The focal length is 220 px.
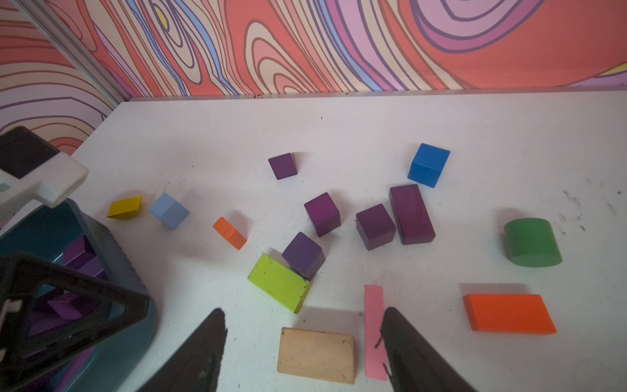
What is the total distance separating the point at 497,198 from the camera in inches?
9.20

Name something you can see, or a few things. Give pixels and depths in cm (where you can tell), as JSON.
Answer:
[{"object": "lime block", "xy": [279, 282], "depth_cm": 22.3}, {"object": "tan block", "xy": [317, 355], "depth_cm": 17.3}, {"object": "cuboid", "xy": [411, 214], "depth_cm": 22.9}, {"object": "lone cube", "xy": [282, 165], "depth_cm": 29.3}, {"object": "pink slab", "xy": [374, 333]}]

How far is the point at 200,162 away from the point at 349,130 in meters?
0.25

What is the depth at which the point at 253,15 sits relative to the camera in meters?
0.36

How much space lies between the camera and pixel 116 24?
0.44m

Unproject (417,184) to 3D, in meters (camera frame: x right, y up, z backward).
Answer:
(0.138, 0.013, -0.262)

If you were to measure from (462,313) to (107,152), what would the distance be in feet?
2.04

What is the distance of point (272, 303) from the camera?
230 mm

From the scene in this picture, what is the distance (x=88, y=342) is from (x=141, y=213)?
23.2 cm

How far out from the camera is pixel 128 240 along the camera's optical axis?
0.31 m

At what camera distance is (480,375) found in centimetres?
16.8

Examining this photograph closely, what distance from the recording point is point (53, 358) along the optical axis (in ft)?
0.42

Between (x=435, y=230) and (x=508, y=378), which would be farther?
(x=435, y=230)

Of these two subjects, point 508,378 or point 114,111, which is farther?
point 114,111

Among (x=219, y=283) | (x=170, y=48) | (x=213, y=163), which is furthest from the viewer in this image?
(x=170, y=48)

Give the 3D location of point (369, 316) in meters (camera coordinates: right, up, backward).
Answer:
(0.055, -0.092, -0.180)

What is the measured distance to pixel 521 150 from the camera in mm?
255

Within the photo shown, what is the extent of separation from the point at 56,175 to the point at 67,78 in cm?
54.1
